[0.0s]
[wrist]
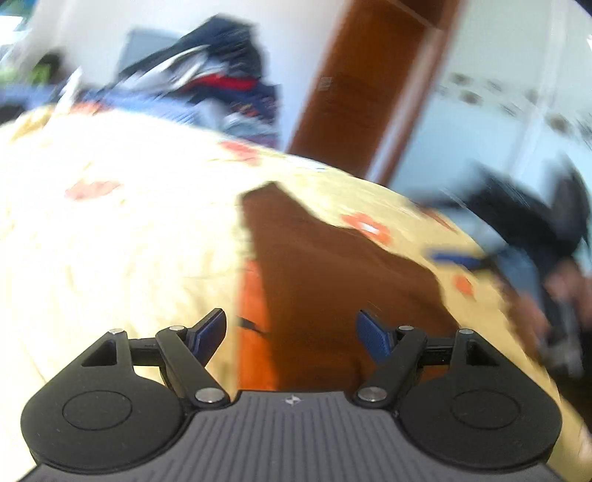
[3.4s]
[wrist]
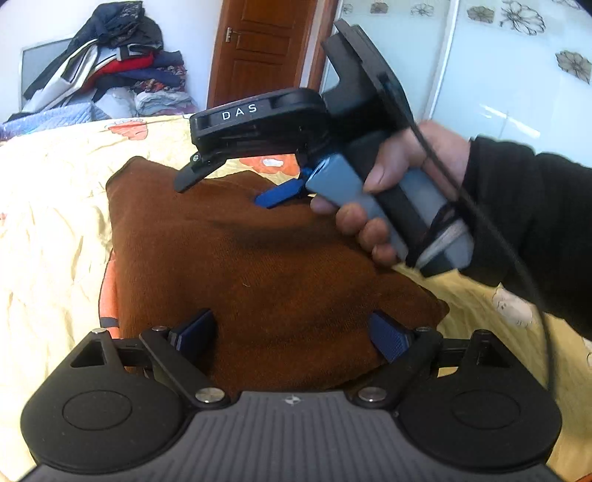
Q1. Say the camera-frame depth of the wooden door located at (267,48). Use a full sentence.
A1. Relative to the camera, the wooden door located at (267,48) sits at a depth of 2.02 m.

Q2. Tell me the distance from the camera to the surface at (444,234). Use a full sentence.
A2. The surface at (444,234) appears at a camera distance of 0.14 m.

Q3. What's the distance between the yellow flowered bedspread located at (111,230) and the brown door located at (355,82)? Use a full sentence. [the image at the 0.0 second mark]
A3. The distance of the yellow flowered bedspread located at (111,230) from the brown door located at (355,82) is about 2.62 m.

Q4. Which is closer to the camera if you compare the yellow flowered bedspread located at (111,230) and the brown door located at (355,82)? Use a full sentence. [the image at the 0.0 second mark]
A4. Between the yellow flowered bedspread located at (111,230) and the brown door located at (355,82), the one that comes first in depth is the yellow flowered bedspread.

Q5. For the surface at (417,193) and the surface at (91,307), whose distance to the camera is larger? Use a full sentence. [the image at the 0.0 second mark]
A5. Of the surface at (417,193) and the surface at (91,307), the more remote from the camera is the surface at (417,193).

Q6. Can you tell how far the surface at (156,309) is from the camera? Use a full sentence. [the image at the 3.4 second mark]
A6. From the lens, the surface at (156,309) is about 0.13 m away.

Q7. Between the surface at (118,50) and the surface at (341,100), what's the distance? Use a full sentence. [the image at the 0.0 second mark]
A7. Taking depth into account, the surface at (118,50) and the surface at (341,100) are 2.14 m apart.

